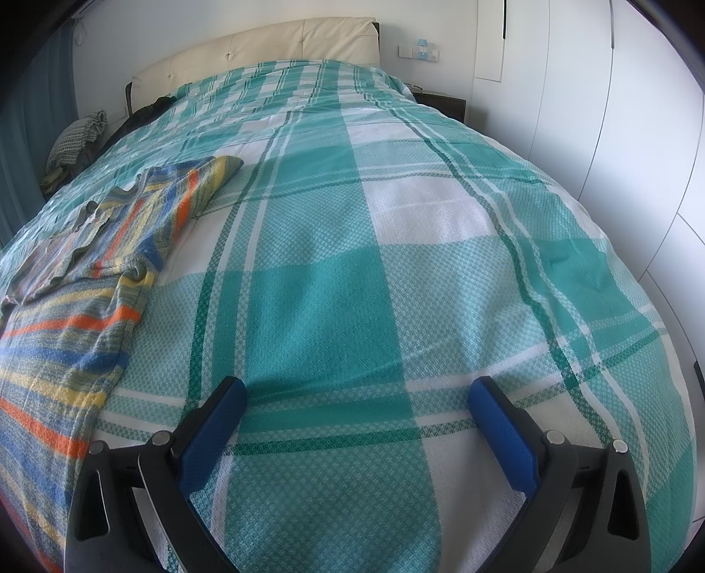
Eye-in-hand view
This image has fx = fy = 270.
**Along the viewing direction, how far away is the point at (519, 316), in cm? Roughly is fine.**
11 centimeters or so.

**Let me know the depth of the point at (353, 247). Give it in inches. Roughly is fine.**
Around 6 inches.

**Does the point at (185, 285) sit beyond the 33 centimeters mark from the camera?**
no

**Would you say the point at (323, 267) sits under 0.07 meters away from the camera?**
no

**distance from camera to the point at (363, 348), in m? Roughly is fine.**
It's about 0.11 meters away.

